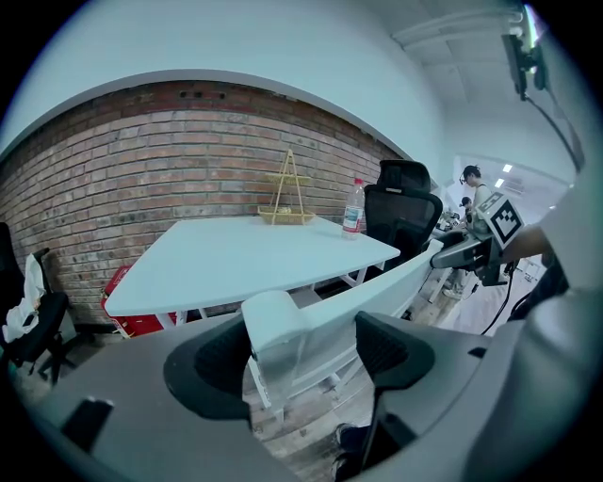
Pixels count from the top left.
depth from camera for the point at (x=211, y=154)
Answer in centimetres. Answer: I'd say 53.6 cm.
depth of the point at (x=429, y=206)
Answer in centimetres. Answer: I'd estimate 57.2 cm.
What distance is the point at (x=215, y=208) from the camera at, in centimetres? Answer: The depth is 63.3 cm.
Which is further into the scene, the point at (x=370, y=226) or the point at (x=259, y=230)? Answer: The point at (x=370, y=226) lies farther out.
